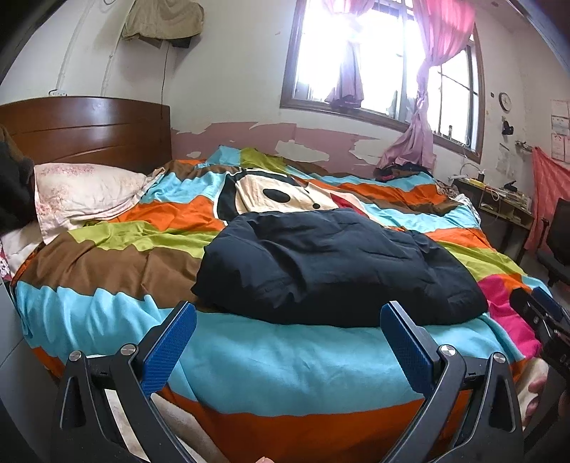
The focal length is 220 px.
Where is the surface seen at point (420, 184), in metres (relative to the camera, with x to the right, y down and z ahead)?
(0.863, -0.352, 1.172)

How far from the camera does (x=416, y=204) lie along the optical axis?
3.497ft

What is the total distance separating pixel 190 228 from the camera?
0.598 meters

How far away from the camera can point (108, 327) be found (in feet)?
0.661

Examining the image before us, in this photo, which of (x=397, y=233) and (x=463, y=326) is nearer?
(x=463, y=326)

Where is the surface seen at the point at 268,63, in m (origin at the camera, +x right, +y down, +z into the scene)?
(-0.122, -1.267, 1.186)

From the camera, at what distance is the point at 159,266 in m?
0.357

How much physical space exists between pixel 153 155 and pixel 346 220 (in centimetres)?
143.3

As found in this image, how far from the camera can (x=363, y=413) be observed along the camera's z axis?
17.8 cm

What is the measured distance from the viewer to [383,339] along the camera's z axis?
0.835 ft

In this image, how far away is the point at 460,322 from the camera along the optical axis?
0.903 ft

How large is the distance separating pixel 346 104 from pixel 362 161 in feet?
1.438

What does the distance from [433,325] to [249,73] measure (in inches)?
67.54

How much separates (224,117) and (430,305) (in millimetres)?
1633

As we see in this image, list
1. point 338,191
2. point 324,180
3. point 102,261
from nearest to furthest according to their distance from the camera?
point 102,261
point 338,191
point 324,180

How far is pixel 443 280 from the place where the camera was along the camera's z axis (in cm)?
33.4

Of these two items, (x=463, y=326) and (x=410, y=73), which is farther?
(x=410, y=73)
